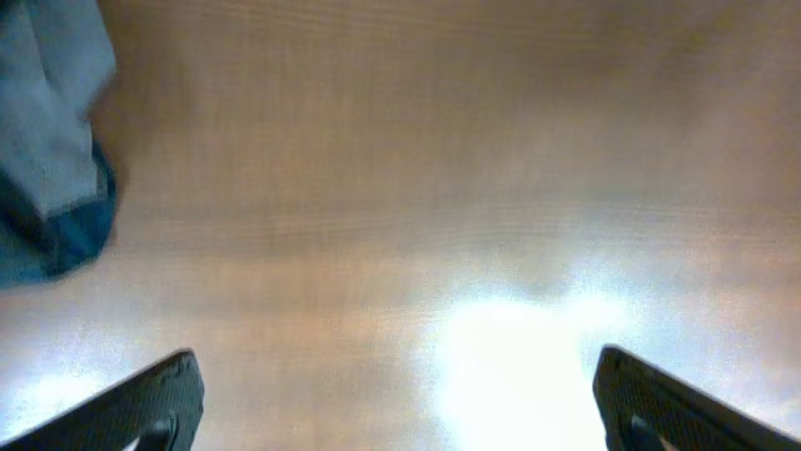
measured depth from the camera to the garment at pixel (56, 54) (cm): 22
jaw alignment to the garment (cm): left: 19, then up: 6
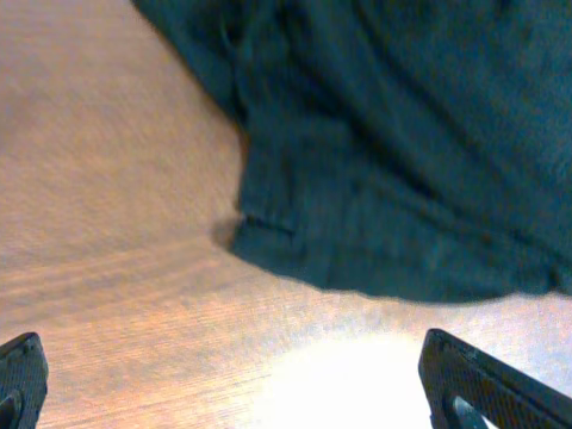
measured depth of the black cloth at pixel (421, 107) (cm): 33
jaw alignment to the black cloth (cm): right: 16, then up: 1
